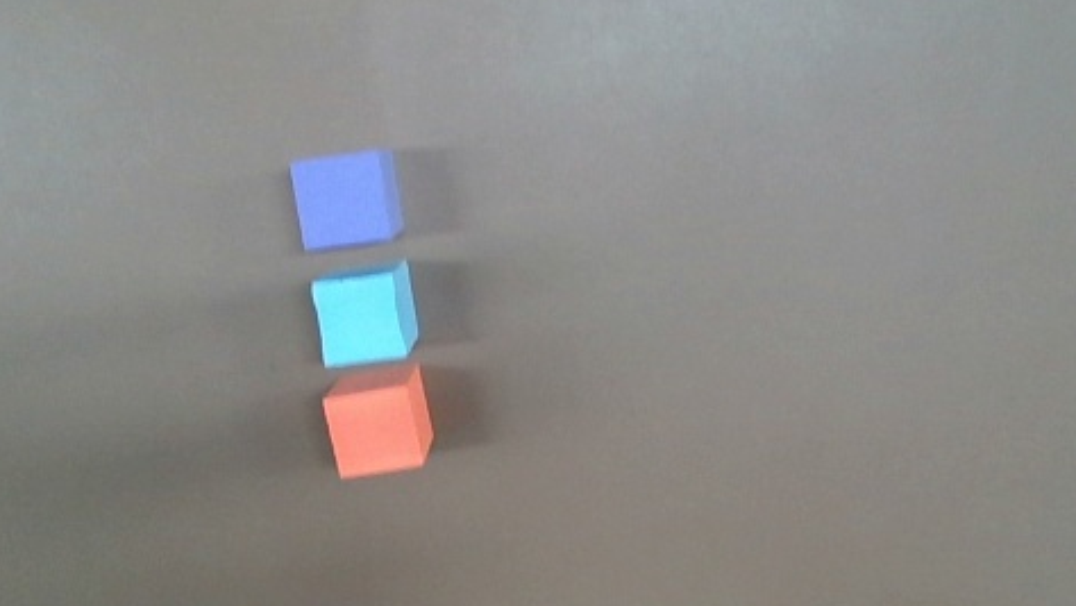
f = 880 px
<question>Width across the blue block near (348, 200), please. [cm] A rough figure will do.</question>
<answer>The true width of the blue block near (348, 200) is 7 centimetres.</answer>
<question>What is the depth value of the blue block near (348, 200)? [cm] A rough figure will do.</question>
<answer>From the lens, the blue block near (348, 200) is about 59 centimetres away.</answer>
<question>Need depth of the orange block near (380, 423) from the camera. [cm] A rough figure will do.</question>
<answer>Seen from the camera, the orange block near (380, 423) lies at a depth of 63 centimetres.</answer>
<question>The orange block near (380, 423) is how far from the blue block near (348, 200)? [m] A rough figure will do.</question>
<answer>From the blue block near (348, 200) to the orange block near (380, 423) it is 0.16 metres.</answer>
